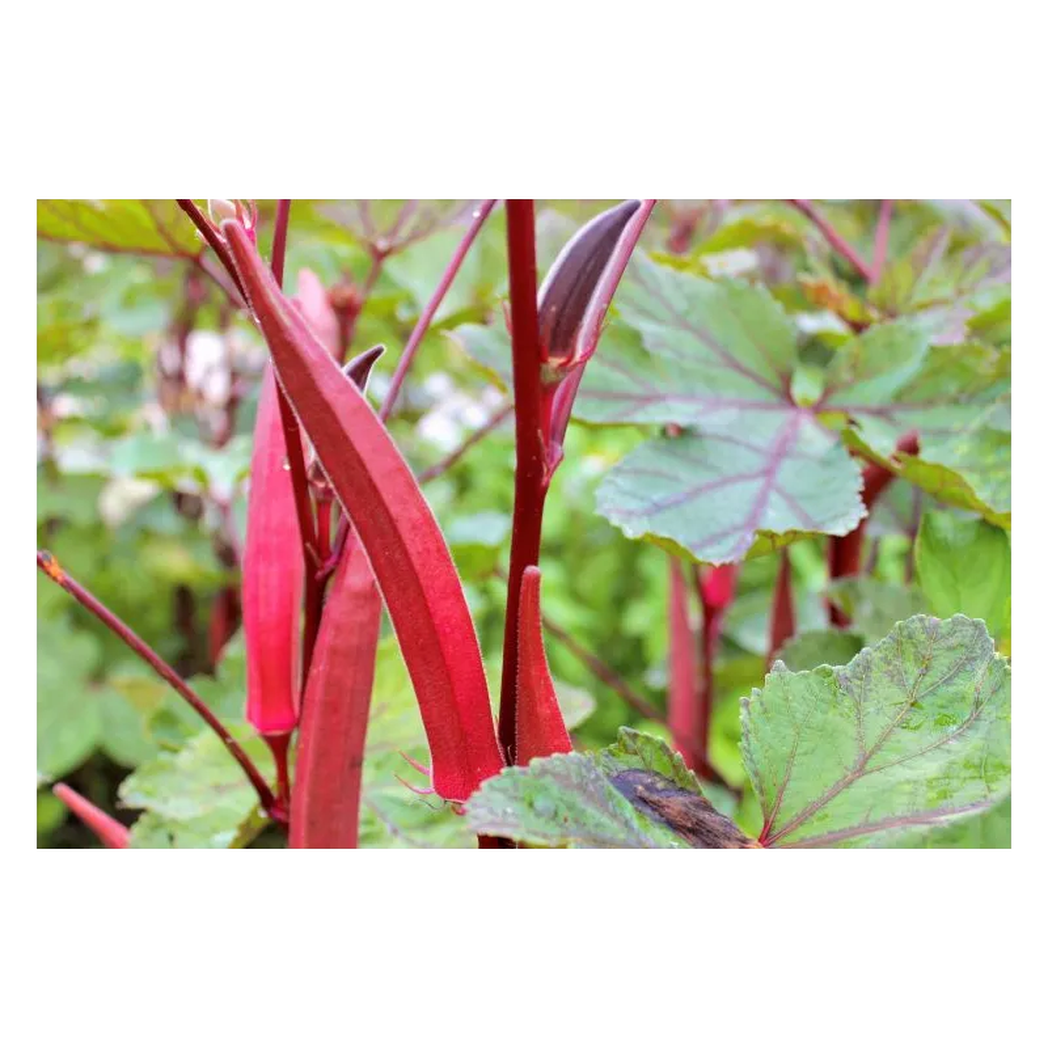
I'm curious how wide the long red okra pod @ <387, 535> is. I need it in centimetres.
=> Width-wise, the long red okra pod @ <387, 535> comes in at 2.1 cm.
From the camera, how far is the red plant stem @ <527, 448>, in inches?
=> The red plant stem @ <527, 448> is at a depth of 18.6 in.
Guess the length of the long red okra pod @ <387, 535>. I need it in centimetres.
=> Based on the photo, the length of the long red okra pod @ <387, 535> is estimated at 17.1 cm.
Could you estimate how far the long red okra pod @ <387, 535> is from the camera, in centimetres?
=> The long red okra pod @ <387, 535> sits 48.0 cm from the camera.
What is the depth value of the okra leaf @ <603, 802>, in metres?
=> From where the picture was taken, the okra leaf @ <603, 802> is about 0.453 m away.
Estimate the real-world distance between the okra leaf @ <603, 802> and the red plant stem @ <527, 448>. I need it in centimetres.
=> The okra leaf @ <603, 802> and the red plant stem @ <527, 448> are 9.8 cm apart.
